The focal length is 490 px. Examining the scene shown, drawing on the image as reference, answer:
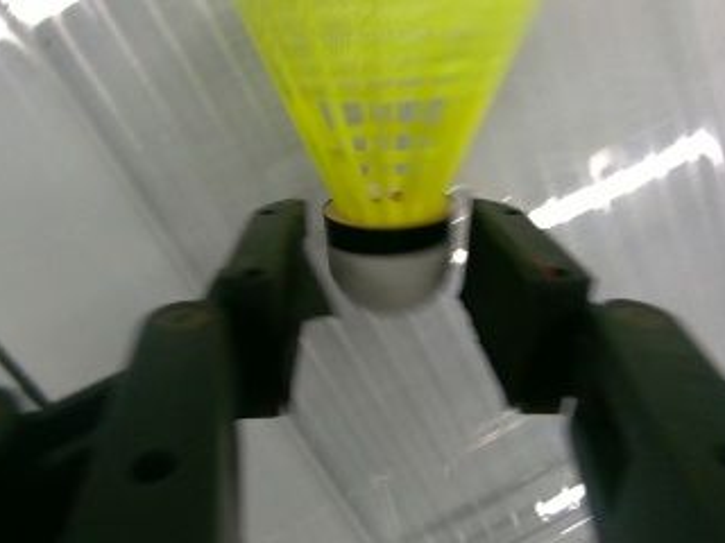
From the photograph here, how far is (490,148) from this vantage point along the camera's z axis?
136 mm

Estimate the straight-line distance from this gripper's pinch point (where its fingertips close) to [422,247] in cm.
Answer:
1.2

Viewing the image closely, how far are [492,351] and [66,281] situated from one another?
111 millimetres

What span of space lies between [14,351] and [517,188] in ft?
0.49

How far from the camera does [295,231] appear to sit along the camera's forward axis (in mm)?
99

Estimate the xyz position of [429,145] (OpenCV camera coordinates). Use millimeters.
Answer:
(12, -22, 86)

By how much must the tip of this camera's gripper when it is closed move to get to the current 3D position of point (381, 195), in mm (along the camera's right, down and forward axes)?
(-1, -10, -15)

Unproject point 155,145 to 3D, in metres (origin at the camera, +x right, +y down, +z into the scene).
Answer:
(-0.053, -0.032, 0.124)

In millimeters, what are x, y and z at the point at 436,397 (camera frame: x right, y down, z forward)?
(24, 40, 158)

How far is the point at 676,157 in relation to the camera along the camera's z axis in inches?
5.71

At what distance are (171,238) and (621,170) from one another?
5.11 inches

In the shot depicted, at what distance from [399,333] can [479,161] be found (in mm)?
55

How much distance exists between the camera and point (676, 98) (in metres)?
0.14

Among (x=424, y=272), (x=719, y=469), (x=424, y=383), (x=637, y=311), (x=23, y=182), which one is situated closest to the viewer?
(x=719, y=469)

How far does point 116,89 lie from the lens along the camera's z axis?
11.9 centimetres

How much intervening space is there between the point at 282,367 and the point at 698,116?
0.14 m

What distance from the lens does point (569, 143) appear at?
0.457 ft

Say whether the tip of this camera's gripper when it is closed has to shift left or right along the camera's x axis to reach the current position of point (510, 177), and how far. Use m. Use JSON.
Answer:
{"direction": "right", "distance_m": 0.038}

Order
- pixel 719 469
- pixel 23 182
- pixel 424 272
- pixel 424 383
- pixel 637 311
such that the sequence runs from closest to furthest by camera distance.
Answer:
pixel 719 469 → pixel 637 311 → pixel 424 272 → pixel 23 182 → pixel 424 383

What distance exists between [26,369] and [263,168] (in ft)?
0.29

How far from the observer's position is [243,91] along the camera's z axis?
12.4 cm

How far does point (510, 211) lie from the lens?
10.6cm

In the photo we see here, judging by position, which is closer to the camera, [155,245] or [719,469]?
[719,469]

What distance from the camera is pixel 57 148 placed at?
0.398 ft

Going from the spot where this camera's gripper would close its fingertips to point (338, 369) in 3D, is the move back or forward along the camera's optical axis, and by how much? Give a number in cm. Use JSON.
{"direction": "forward", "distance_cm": 4.2}

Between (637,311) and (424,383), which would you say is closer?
(637,311)

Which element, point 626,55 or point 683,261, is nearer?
point 626,55
